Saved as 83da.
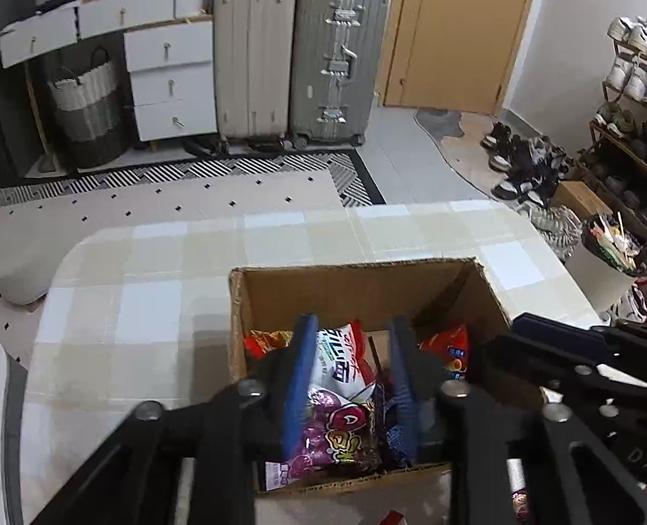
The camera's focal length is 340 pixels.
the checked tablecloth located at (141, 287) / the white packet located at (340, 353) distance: 25.0 cm
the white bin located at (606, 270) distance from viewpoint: 78.6 cm
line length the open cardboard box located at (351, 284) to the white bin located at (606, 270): 98.5 cm
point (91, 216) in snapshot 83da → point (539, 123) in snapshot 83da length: 278.0 cm
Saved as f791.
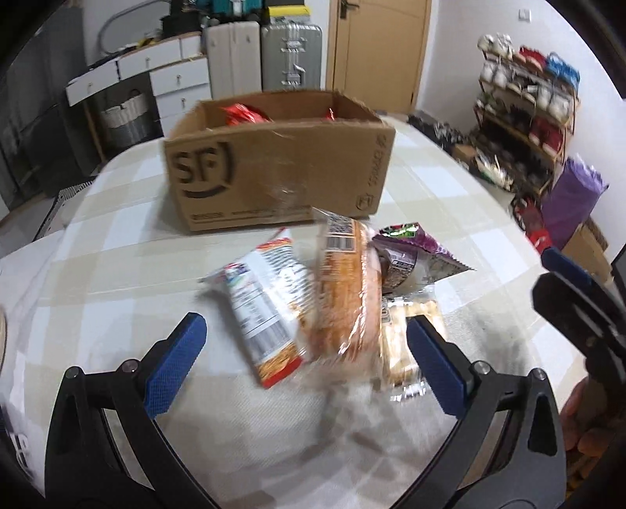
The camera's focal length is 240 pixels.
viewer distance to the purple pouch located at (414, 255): 16.4 cm
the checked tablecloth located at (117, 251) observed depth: 23.9 cm
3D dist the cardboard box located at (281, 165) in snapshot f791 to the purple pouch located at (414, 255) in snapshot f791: 12.9 cm
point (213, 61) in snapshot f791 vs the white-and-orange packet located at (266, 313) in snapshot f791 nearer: The white-and-orange packet located at (266, 313) in snapshot f791
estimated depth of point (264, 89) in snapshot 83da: 133.2 cm
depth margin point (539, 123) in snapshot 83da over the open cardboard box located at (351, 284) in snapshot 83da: 165.8 cm
